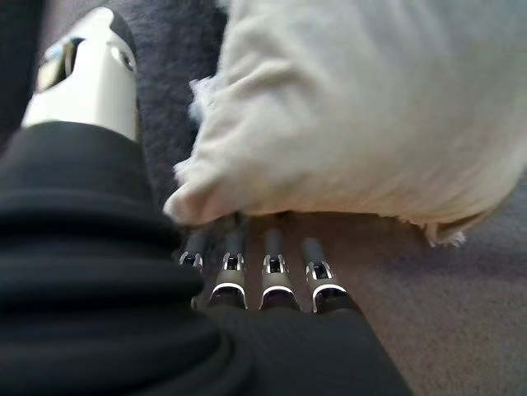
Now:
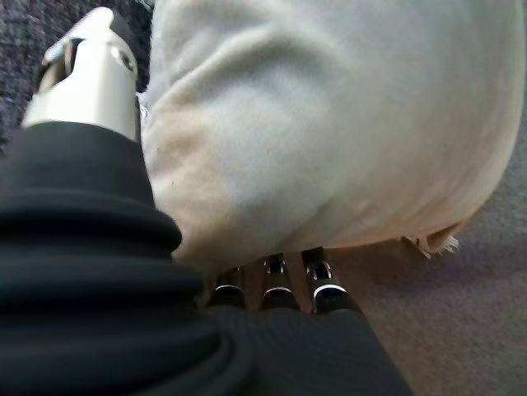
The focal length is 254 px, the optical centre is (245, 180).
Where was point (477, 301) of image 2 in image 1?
[474, 295]
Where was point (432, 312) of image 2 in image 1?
[429, 296]
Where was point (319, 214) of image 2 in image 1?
[300, 175]
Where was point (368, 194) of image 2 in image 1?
[339, 168]
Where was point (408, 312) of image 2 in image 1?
[406, 291]
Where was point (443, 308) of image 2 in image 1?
[440, 294]
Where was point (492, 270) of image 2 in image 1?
[497, 271]
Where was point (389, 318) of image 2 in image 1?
[388, 292]
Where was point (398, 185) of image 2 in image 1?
[367, 167]
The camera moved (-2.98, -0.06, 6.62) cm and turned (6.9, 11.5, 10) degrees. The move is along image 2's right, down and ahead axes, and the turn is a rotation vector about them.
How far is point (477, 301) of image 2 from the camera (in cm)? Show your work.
Match in image 1: (474, 295)
Lens distortion: too large to triangulate
Depth ≈ 33.4 cm
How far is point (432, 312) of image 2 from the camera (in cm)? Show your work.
Match in image 1: (429, 296)
Lens distortion: small
Without the rotation = (429, 296) rotated by (-6.9, -11.5, -10) degrees = (385, 290)
Parallax in x = 385 - 432 = -47 px
Pixels from centre = 385 - 245 = 140 px
Depth = (focal length * move right - pixels from centre * move ahead) / parallax = (254 * (-2.98) - 140 * 6.62) / (-47) = (-756.92 - 926.8) / (-47) = -1683.72 / (-47) = 35.8 cm
